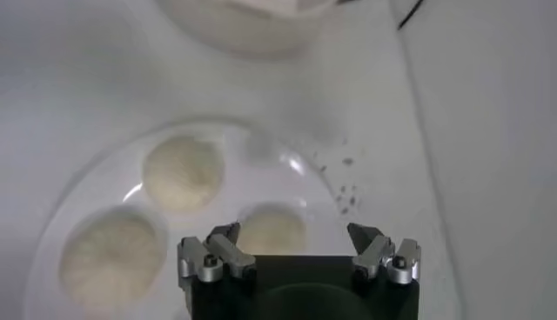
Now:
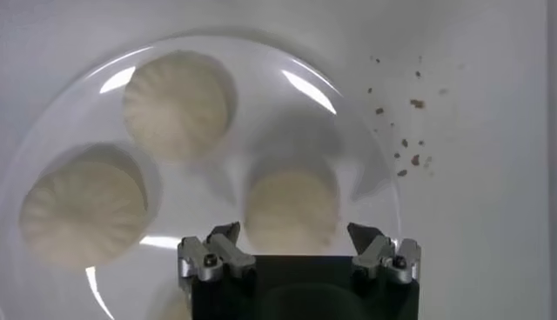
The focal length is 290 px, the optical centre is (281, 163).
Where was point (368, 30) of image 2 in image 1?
[309, 113]
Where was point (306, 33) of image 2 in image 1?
[268, 117]
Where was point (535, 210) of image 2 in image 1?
[435, 227]
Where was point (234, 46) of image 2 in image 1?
[221, 128]
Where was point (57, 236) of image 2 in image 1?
[98, 278]
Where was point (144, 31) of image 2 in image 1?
[151, 119]
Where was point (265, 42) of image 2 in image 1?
[240, 124]
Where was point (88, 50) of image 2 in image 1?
[106, 134]
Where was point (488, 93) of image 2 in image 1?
[391, 151]
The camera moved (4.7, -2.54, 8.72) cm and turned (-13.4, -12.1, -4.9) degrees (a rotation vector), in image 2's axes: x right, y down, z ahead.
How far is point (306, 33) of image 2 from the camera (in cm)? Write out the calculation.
In image 1: (268, 117)
Lens distortion: small
Corrected for the turn = (268, 117) rotated by (13.4, 12.1, 4.9) degrees = (339, 44)
Disparity in x = 339 - 306 = 33 px
Pixels from centre = 339 - 281 = 58 px
Depth = (focal length * move right - pixels from centre * move ahead) / disparity = (290 * 4.7 - 58 * 8.72) / 33 = (1363 - 505.76) / 33 = 857.24 / 33 = 26.0 cm
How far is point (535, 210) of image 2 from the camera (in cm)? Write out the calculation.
In image 1: (435, 227)
Lens distortion: small
Corrected for the turn = (435, 227) rotated by (13.4, 12.1, 4.9) degrees = (514, 179)
Disparity in y = 179 - 210 = -31 px
Pixels from centre = 179 - 163 = 16 px
Depth = (focal length * move down - pixels from centre * move ahead) / disparity = (290 * (-2.54) - 16 * 8.72) / (-31) = (-736.6 - 139.52) / (-31) = -876.12 / (-31) = 28.3 cm
